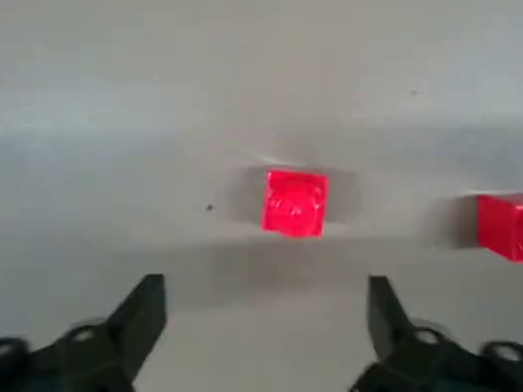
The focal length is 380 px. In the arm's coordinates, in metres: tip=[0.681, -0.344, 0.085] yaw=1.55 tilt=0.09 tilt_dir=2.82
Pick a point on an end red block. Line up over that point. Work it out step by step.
End red block: at (296, 202)
Where the gripper would land: (273, 238)
Gap right in the picture ≈ 0.013 m
Gap up in the picture ≈ 0.027 m
Picture right, in the arm's axes = (cos(yaw), sin(yaw)) = (cos(1.55), sin(1.55)) = (0.021, 1.000)
Picture up, in the arm's axes = (-sin(yaw), cos(yaw)) = (-1.000, 0.021)
Move = gap right × picture right + gap up × picture up = 0.013 × (0.021, 1.000) + 0.027 × (-1.000, 0.021) = (-0.027, 0.014) m
New position = tip + move = (0.681, -0.344) + (-0.027, 0.014) = (0.654, -0.330) m
Length of the move = √((-0.027)² + 0.014²) = 0.030 m
Lined up already (within 0.02 m)? 0.030 ≥ 0.02, so no
